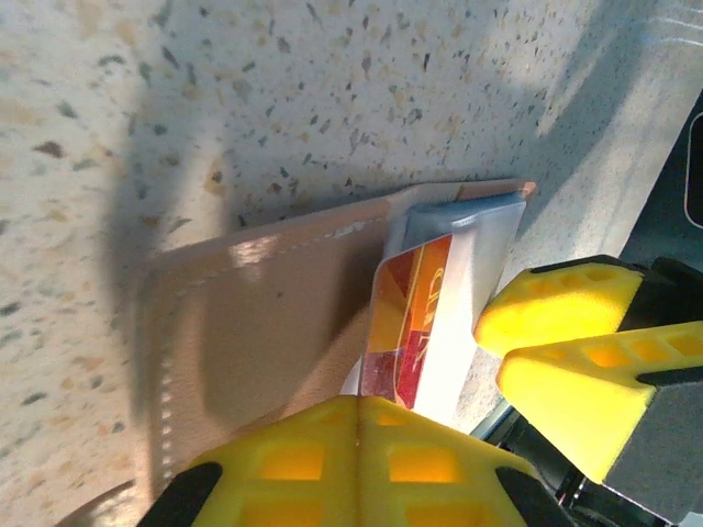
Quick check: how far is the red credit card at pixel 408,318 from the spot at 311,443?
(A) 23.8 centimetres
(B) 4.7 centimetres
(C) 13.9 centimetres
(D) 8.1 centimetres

B

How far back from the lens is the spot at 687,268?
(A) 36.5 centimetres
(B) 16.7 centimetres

B

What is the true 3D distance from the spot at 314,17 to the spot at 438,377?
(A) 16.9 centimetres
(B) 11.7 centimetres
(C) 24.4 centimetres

B

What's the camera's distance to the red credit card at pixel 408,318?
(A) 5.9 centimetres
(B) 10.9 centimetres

B

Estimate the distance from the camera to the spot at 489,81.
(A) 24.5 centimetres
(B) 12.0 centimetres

B

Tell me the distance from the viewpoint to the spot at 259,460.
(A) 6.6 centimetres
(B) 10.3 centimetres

A

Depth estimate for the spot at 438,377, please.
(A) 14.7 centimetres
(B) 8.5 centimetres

A

